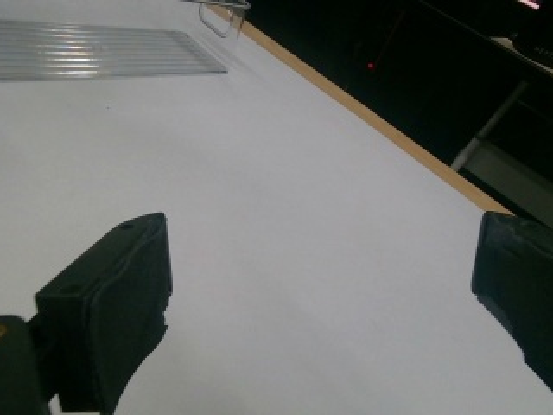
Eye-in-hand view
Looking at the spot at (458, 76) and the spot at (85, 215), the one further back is the spot at (458, 76).
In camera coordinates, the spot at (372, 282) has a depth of 0.256 m.
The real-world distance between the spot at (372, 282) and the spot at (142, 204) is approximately 0.159 m.
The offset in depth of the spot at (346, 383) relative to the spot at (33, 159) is -0.036 m.
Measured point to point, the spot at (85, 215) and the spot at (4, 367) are 0.176 m apart.
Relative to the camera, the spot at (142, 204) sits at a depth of 0.234 m.
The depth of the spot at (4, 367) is 0.053 m.
